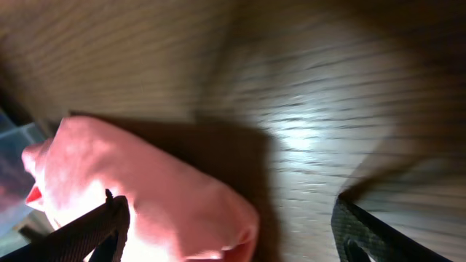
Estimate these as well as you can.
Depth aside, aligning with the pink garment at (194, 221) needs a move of 0.6 in left and 0.3 in down.
